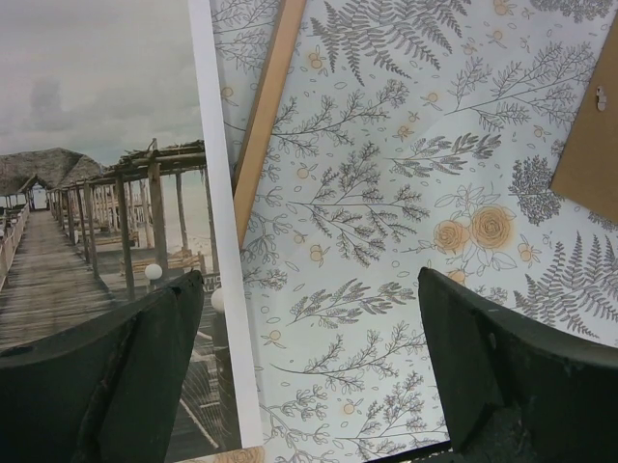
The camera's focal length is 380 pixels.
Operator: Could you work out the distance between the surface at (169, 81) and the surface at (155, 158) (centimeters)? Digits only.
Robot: 6.0
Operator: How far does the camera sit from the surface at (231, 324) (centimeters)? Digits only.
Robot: 28.4
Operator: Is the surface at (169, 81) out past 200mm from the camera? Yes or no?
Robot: Yes.
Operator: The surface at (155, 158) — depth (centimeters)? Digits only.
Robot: 28.0
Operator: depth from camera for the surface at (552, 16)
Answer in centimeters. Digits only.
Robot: 35.0
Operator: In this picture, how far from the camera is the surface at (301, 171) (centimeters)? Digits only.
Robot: 31.5
